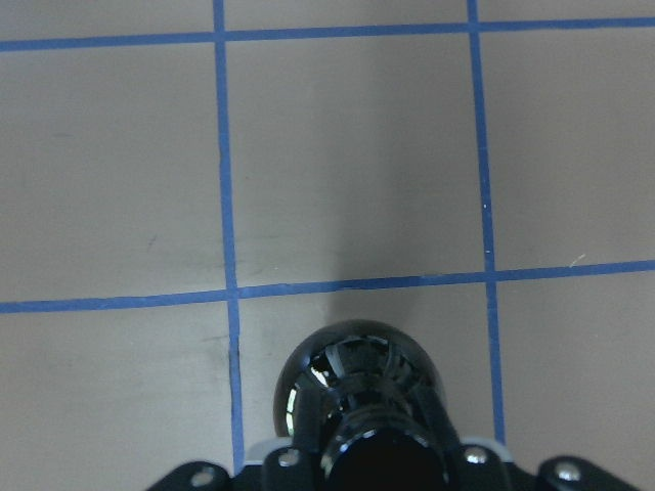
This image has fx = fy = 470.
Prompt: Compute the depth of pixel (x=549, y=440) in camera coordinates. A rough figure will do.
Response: From where the picture was taken, pixel (x=549, y=440) is about 447 millimetres away.

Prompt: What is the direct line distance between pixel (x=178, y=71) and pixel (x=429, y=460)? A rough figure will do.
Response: The straight-line distance between pixel (x=178, y=71) and pixel (x=429, y=460) is 419 millimetres.

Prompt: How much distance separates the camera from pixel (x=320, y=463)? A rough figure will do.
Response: The depth of pixel (x=320, y=463) is 135 millimetres.

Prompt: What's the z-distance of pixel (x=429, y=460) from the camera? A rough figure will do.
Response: Pixel (x=429, y=460) lies at roughly 125 millimetres from the camera.

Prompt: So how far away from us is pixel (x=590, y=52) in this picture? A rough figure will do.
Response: Pixel (x=590, y=52) lies at roughly 462 millimetres from the camera.

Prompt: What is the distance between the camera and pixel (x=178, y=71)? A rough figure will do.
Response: The camera is separated from pixel (x=178, y=71) by 440 millimetres.

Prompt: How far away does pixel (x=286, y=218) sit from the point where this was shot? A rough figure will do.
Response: Along the camera's viewing axis, pixel (x=286, y=218) is 441 millimetres out.

